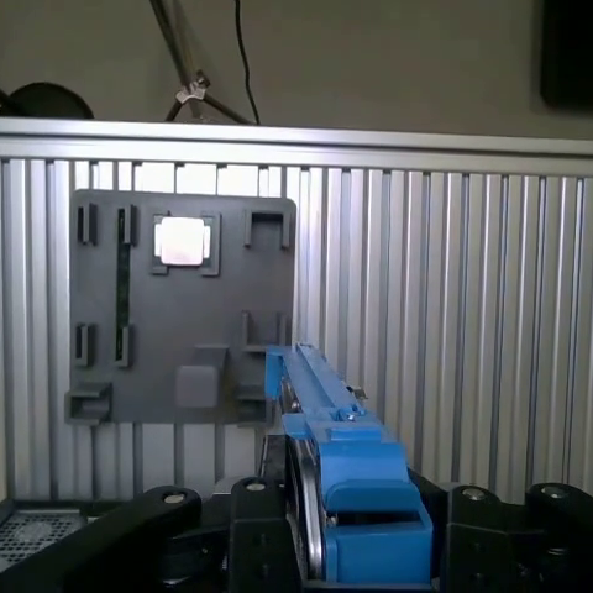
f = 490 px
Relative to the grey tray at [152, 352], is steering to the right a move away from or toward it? away from
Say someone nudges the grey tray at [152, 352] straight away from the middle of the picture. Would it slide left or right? left
